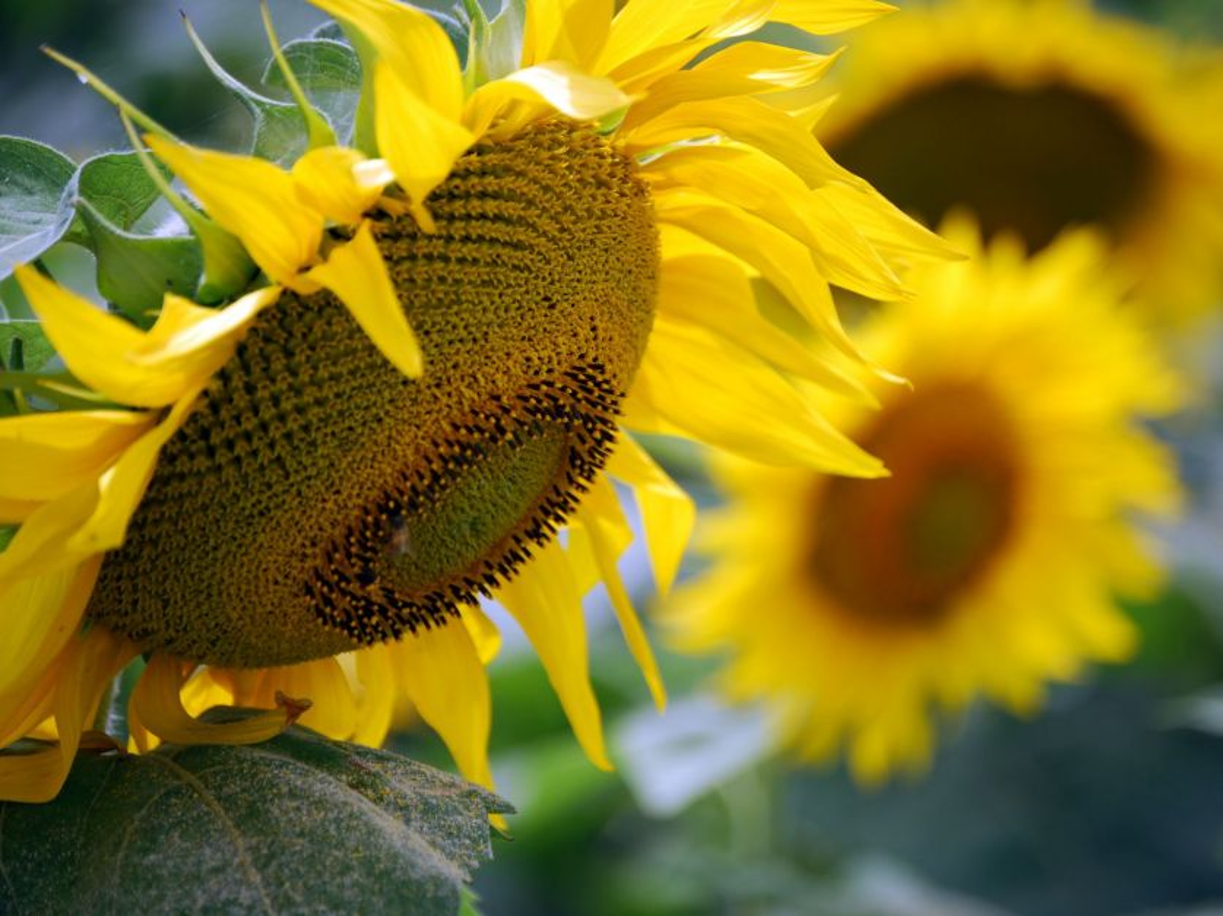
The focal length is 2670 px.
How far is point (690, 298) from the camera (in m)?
0.738
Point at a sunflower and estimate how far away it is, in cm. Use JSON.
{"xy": [950, 517], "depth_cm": 132.8}
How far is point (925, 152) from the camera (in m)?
1.676
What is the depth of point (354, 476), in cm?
65.7
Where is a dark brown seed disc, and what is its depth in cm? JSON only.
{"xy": [390, 450], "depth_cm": 65.7}
